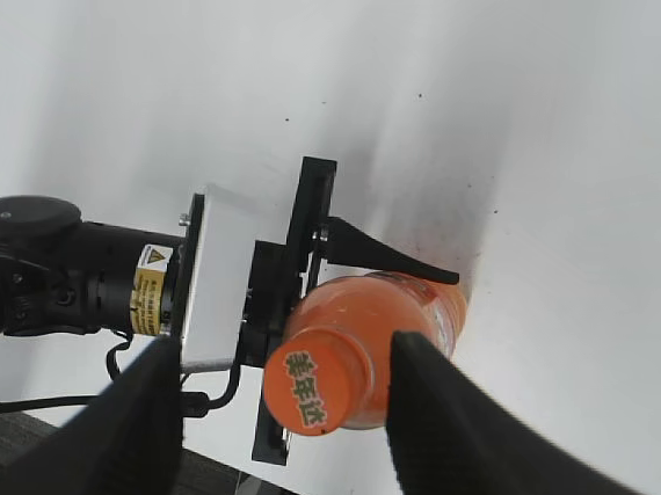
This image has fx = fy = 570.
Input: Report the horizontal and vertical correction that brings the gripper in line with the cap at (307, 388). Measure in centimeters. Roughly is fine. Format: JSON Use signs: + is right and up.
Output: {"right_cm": 1, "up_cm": -3}
